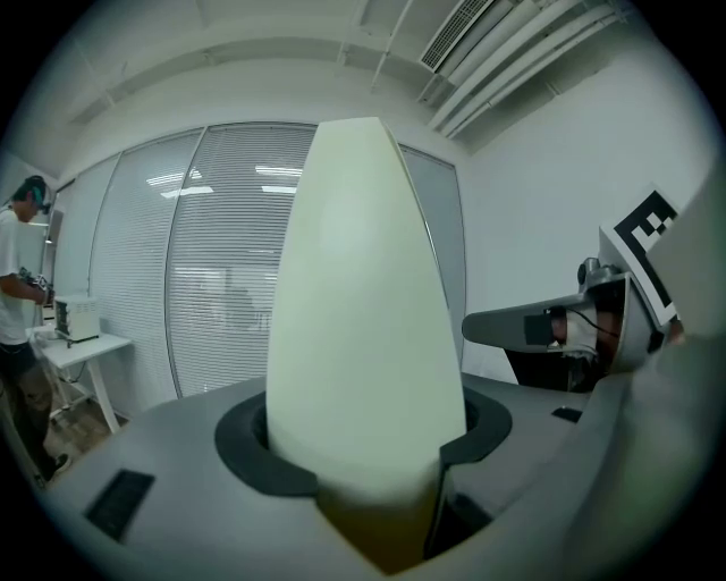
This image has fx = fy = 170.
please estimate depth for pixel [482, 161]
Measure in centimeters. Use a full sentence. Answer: The estimated depth of pixel [482, 161] from the camera is 124.1 cm.
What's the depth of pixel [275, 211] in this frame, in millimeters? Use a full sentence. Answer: Relative to the camera, pixel [275, 211] sits at a depth of 928 mm.
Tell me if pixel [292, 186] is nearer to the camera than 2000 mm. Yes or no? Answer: yes
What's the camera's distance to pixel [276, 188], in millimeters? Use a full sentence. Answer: Pixel [276, 188] has a depth from the camera of 930 mm.
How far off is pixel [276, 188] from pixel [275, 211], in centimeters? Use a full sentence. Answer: As the crow flies, pixel [275, 211] to pixel [276, 188] is 16.3 cm.
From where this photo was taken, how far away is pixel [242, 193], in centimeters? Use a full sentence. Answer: Measured from the camera, pixel [242, 193] is 86.3 cm away.
